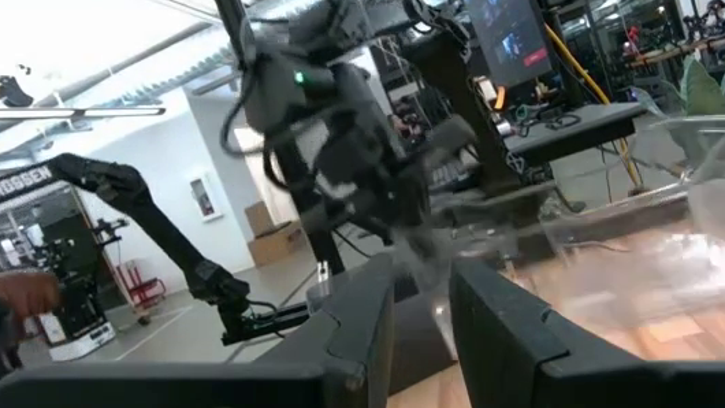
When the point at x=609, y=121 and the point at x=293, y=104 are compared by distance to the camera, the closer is the point at x=293, y=104.
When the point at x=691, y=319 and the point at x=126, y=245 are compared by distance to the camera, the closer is the point at x=691, y=319.
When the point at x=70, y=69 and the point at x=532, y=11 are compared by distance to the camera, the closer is the point at x=532, y=11.
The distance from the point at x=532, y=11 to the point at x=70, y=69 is 503.7 cm.
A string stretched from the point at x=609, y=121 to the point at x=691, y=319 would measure 71.4 cm.
